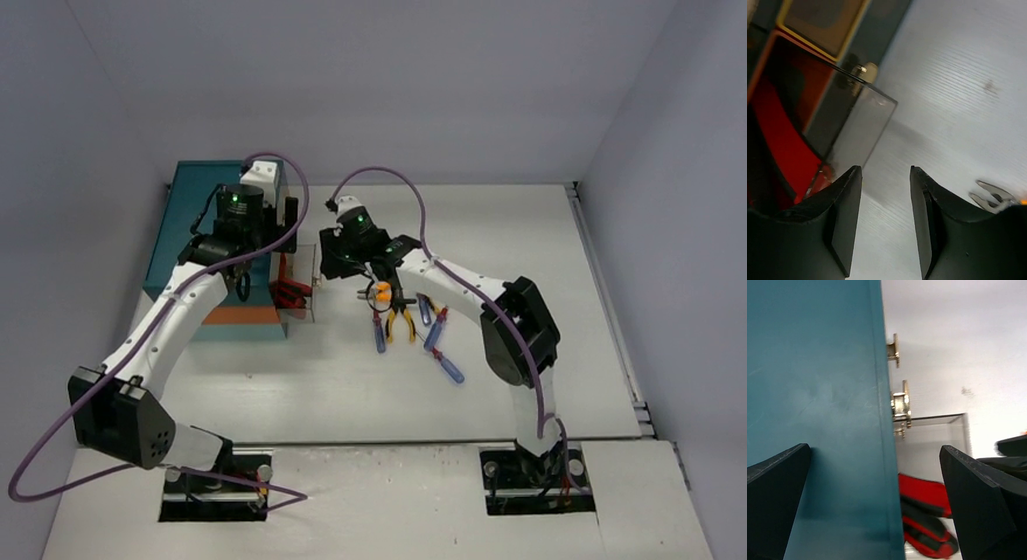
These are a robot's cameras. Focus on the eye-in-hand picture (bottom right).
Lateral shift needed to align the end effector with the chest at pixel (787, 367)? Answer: 6.3 cm to the left
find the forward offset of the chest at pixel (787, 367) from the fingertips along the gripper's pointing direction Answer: 5.0 cm
